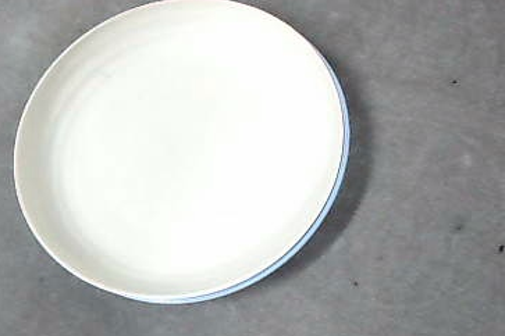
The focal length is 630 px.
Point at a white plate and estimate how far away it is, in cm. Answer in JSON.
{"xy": [182, 145], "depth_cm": 40.7}
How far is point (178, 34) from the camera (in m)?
0.425
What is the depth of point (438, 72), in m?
0.384
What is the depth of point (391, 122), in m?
0.381
